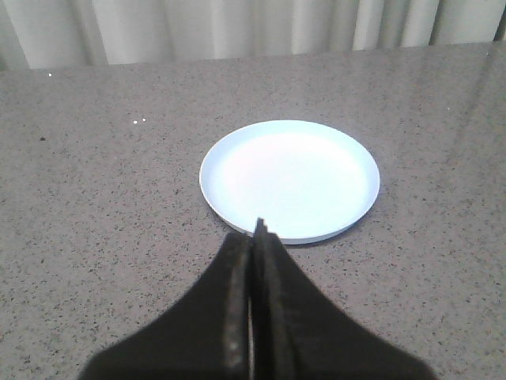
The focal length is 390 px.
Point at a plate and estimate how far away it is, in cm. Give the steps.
Pixel: (301, 176)
Edges: (204, 157), (373, 202)
Size in the image = √((373 − 204)² + (202 − 157)²) = 175 px
Physical size ≈ 18.2 cm
Distance = focal length × physical size / size in the image = 390 × 18.2 / 175 = 40.6 cm
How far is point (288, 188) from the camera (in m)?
0.411
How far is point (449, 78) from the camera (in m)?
0.575
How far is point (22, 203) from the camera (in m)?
0.409
